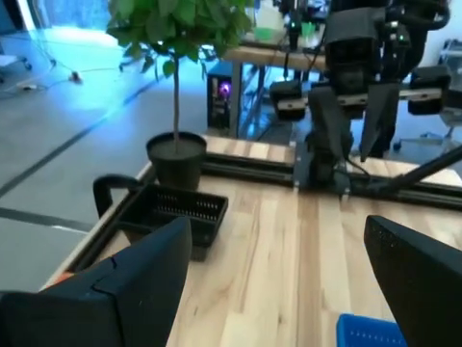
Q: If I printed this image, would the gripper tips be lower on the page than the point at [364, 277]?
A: no
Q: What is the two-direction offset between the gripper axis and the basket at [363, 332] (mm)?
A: 124 right, 243 down
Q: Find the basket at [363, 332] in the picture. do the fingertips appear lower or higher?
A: higher
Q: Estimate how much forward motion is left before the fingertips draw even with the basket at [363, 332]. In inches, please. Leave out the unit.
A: 7.3
